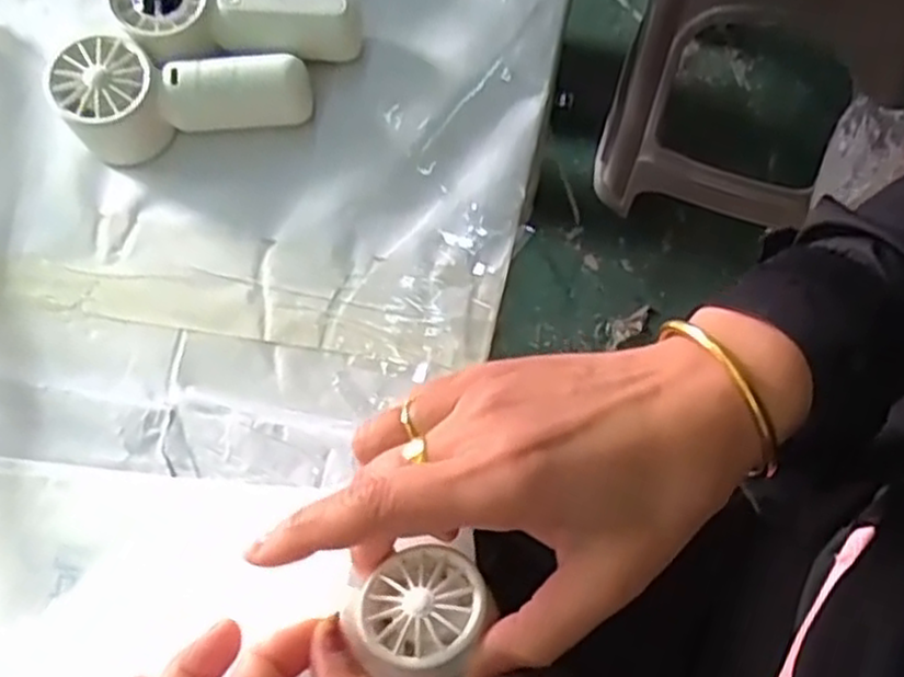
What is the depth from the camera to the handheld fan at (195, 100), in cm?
38.2
